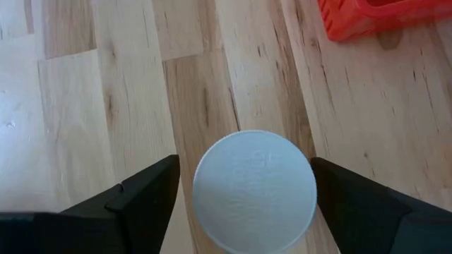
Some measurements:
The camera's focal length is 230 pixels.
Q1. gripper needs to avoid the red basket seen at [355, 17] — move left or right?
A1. Left

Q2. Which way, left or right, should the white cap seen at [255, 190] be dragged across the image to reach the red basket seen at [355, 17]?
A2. Right

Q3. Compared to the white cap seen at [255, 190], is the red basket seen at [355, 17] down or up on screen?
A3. Up

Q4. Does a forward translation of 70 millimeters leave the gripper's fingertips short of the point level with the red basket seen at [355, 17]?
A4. No

